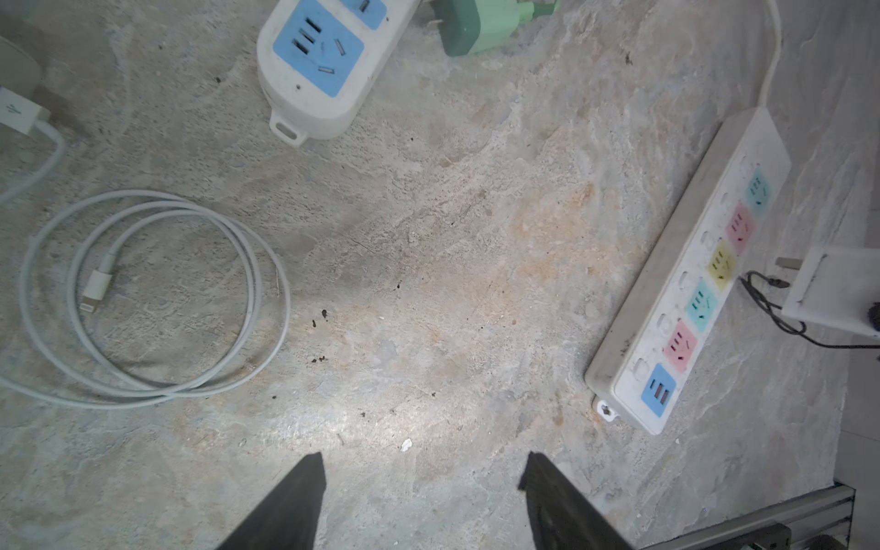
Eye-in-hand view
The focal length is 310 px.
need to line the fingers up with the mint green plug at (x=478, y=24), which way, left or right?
Pretty sure it's right.
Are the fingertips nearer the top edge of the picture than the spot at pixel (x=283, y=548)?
Yes.
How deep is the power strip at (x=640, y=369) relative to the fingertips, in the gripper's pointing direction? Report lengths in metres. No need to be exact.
0.13 metres.
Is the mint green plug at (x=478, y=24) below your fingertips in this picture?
No.
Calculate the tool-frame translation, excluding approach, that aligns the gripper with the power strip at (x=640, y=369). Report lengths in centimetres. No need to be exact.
The gripper should go 17 centimetres to the right and 8 centimetres down.
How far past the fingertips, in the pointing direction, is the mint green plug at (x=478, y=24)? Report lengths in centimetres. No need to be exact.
17 centimetres in the pointing direction.
